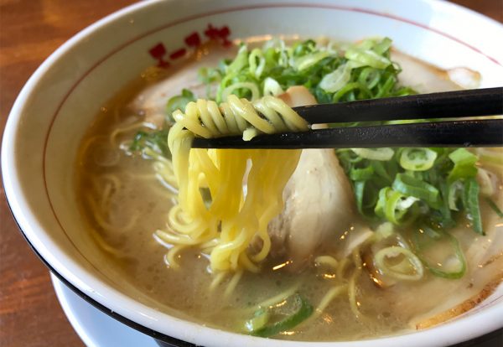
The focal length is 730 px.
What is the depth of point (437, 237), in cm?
28.0
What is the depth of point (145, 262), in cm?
27.8
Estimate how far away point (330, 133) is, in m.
0.226
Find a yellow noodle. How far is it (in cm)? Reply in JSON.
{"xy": [227, 180], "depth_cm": 25.7}
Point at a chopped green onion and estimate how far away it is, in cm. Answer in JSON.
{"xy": [288, 320], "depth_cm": 25.6}
